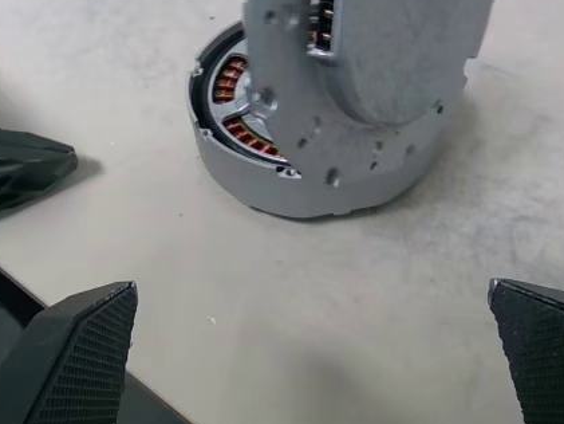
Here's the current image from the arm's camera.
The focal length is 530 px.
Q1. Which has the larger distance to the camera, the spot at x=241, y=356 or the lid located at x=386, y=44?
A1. The spot at x=241, y=356 lies farther out.

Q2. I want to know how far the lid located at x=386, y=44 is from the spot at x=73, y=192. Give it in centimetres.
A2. About 13.3 centimetres, straight-line.

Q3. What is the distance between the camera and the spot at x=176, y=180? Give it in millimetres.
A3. Roughly 196 millimetres.

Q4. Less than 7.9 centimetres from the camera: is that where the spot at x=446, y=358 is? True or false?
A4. False.

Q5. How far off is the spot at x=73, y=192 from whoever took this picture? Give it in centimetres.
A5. The depth is 20.0 centimetres.

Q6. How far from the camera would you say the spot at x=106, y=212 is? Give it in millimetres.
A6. Approximately 192 millimetres.

